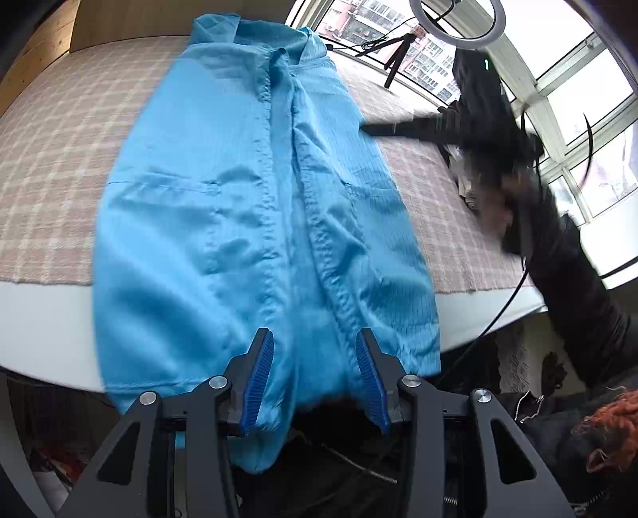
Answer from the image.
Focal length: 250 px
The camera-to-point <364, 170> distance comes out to 26.8 cm.
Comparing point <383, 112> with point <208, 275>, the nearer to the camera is point <208, 275>.
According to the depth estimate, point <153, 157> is 16.3 cm from the camera.
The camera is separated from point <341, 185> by 23.8 cm.
